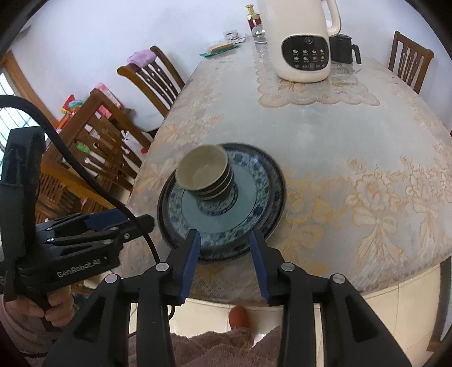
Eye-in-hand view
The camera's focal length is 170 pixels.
How wide is the bowl at pixel 203,168, so I know how far to open the claw? Report lengths in metres. Number only.
Answer:
0.059
How far away does the bowl at pixel 203,168 sit from the point where this was shot? Report lengths in metres. Number only.
Answer:
0.199
